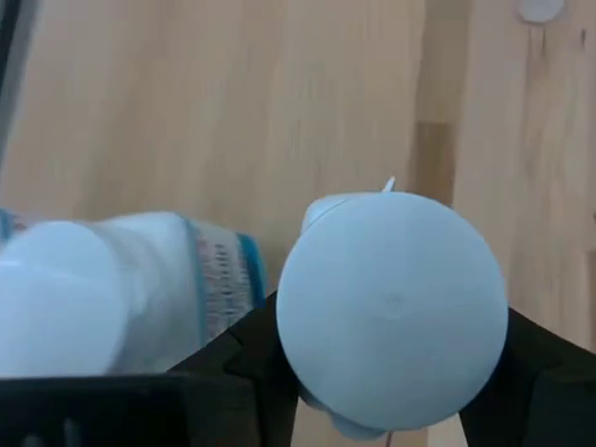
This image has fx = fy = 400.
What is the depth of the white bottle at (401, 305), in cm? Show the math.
Actual size ≈ 4.1 cm
Endpoints: (278, 333), (505, 283)
Size in the image = sqrt((505 - 278)^2 + (333 - 283)^2) = 232 px
Depth = focal length * actual size / size in the image = 400 * 4.1 / 232 = 7.1 cm
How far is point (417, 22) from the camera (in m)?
0.168
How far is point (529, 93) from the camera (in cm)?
30.0
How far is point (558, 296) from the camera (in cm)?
27.5
